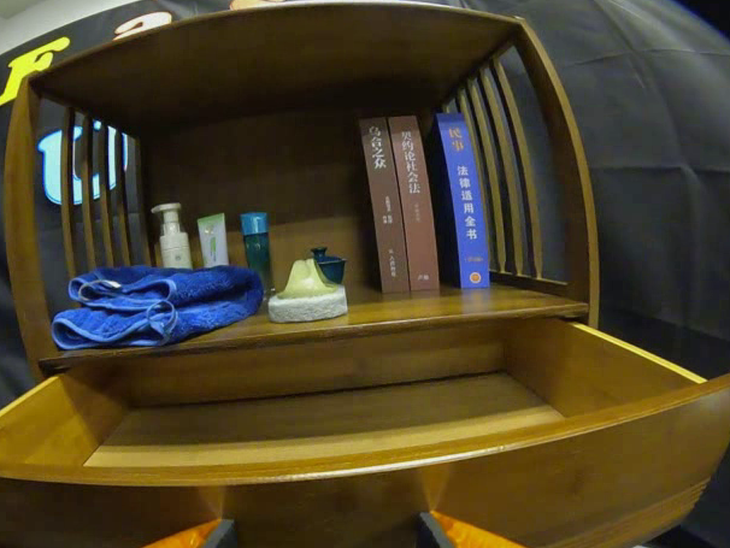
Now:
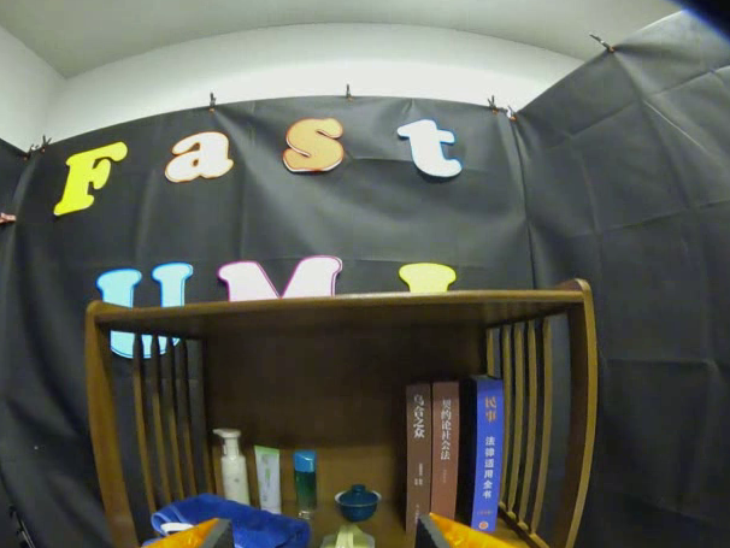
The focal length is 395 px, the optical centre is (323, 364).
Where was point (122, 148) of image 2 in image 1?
[64, 41]
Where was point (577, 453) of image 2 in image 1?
[565, 146]
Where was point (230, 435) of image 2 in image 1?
[169, 208]
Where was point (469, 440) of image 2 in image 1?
[438, 170]
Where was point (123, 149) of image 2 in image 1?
[65, 41]
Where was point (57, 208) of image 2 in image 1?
out of view
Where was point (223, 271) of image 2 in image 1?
hidden
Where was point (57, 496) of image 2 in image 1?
[10, 382]
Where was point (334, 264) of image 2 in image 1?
hidden
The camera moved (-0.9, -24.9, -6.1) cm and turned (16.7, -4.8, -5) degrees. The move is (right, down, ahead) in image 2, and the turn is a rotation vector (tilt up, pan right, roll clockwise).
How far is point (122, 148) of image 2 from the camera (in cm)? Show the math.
Match in image 1: (64, 41)
Lens distortion: too large to triangulate
Depth ≈ 107.3 cm
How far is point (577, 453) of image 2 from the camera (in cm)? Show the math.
Match in image 1: (565, 146)
Lens distortion: too large to triangulate
Depth ≈ 36.5 cm
